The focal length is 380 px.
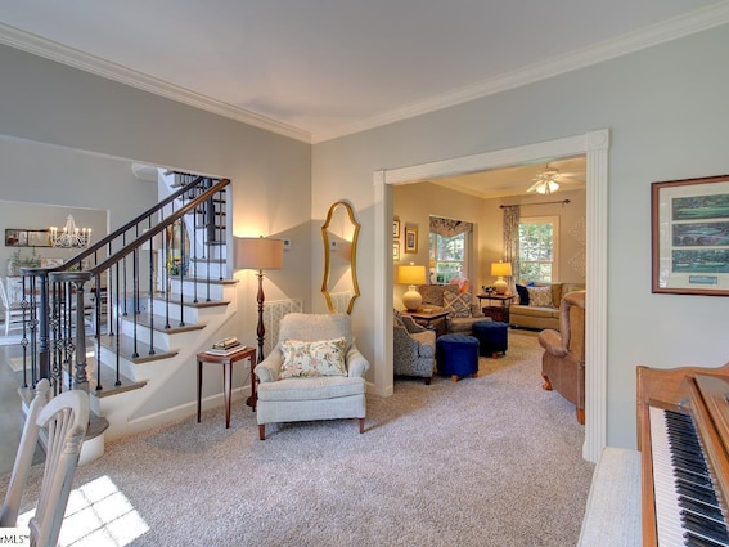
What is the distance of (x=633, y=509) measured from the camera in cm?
132

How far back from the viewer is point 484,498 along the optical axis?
2.16 m

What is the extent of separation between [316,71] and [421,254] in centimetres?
408

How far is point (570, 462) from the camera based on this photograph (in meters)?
2.52

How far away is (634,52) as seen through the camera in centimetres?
237

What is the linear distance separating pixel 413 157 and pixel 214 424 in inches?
115

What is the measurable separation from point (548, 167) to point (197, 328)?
4.98 metres

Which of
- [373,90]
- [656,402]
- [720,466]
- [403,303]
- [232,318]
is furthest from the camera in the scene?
[403,303]

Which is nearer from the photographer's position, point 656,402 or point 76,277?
point 656,402

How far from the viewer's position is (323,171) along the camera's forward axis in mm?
4316

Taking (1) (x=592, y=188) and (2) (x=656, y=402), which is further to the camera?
(1) (x=592, y=188)

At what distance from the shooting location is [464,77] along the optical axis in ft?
9.68

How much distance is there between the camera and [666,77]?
7.44 feet

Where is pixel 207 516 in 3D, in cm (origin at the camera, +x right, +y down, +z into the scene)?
(-83, 130, 206)

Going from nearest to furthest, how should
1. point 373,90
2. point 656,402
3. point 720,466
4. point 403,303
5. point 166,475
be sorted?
point 720,466 < point 656,402 < point 166,475 < point 373,90 < point 403,303

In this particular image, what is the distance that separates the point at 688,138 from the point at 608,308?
1134 millimetres

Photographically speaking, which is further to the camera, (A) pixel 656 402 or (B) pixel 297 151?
(B) pixel 297 151

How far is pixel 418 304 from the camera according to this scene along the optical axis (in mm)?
5293

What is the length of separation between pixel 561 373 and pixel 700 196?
194cm

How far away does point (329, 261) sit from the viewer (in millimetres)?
4269

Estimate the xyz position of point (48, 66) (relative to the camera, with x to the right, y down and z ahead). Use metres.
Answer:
(-2.16, -1.42, 2.70)

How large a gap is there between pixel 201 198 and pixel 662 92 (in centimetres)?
361

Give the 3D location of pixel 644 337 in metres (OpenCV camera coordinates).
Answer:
(1.82, 0.42, 2.37)
